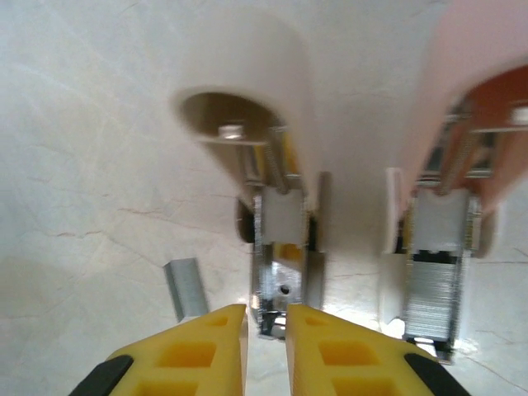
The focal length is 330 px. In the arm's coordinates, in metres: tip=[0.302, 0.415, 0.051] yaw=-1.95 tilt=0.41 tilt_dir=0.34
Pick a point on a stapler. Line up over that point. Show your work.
Stapler: pixel (285, 247)
Going straight down, the gripper lands at: (280, 294)
Gap right in the image ≈ 0.002 m
Gap up in the image ≈ 0.017 m
Image right, in the arm's axes = (cos(yaw), sin(yaw)) = (cos(-1.95), sin(-1.95)) = (-0.370, -0.929)
Image up, in the arm's axes = (-sin(yaw), cos(yaw)) = (0.929, -0.370)
Move = gap right × image right + gap up × image up = 0.002 × (-0.370, -0.929) + 0.017 × (0.929, -0.370) = (0.015, -0.008) m
Target = tip + move = (0.302, 0.415) + (0.015, -0.008) = (0.317, 0.407) m
Distance to move = √(0.015² + (-0.008)²) = 0.017 m
Already lined up (within 0.02 m)? 0.017 < 0.02, so yes
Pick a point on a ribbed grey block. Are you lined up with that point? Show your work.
Ribbed grey block: pixel (433, 289)
Going straight down, the gripper lands at: (280, 294)
Gap right in the image ≈ 0.046 m
Gap up in the image ≈ 0.008 m
Image right, in the arm's axes = (cos(yaw), sin(yaw)) = (cos(-1.95), sin(-1.95)) = (-0.370, -0.929)
Image up, in the arm's axes = (-sin(yaw), cos(yaw)) = (0.929, -0.370)
Move = gap right × image right + gap up × image up = 0.046 × (-0.370, -0.929) + 0.008 × (0.929, -0.370) = (-0.010, -0.046) m
Target = tip + move = (0.302, 0.415) + (-0.010, -0.046) = (0.292, 0.369) m
Distance to move = √((-0.010)² + (-0.046)²) = 0.047 m
Lined up (within 0.02 m)? 0.047 ≥ 0.02, so no
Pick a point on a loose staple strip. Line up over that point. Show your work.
Loose staple strip: pixel (186, 289)
Going straight down, the gripper lands at: (280, 294)
Gap right in the image ≈ -0.046 m
Gap up in the image ≈ -0.011 m
Image right, in the arm's axes = (cos(yaw), sin(yaw)) = (cos(-1.95), sin(-1.95)) = (-0.370, -0.929)
Image up, in the arm's axes = (-sin(yaw), cos(yaw)) = (0.929, -0.370)
Move = gap right × image right + gap up × image up = -0.046 × (-0.370, -0.929) + (-0.011) × (0.929, -0.370) = (0.007, 0.047) m
Target = tip + move = (0.302, 0.415) + (0.007, 0.047) = (0.309, 0.462) m
Distance to move = √(0.007² + 0.047²) = 0.048 m
Already lined up (within 0.02 m)? 0.048 ≥ 0.02, so no
